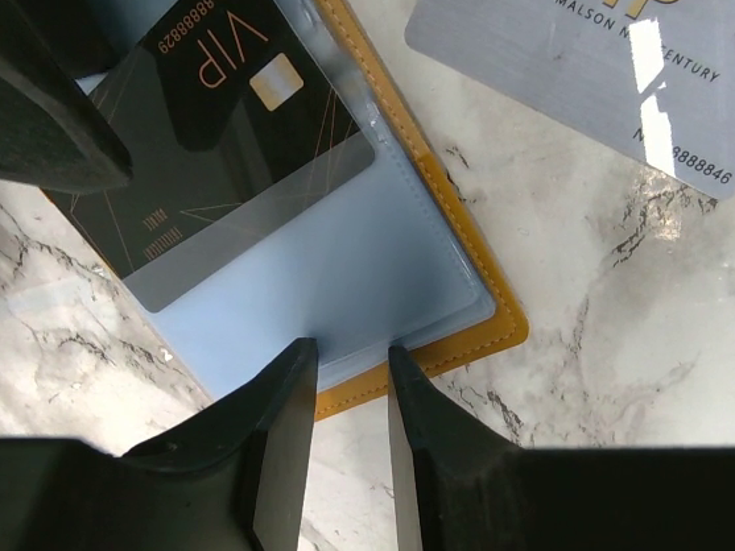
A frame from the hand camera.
How far into the scene is the surface at (603, 422), counting from the camera in cm? Answer in JSON. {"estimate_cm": 15.5}
Depth reading at the surface at (173, 127) in cm? Answer in JSON. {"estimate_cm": 12.9}
Tell me the distance between the camera and the surface at (147, 219). Report lengths in cm. Answer in JSON. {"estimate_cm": 14.1}
Estimate the camera's range to the surface at (222, 328). Report lengths in cm. Answer in JSON. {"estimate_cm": 15.5}
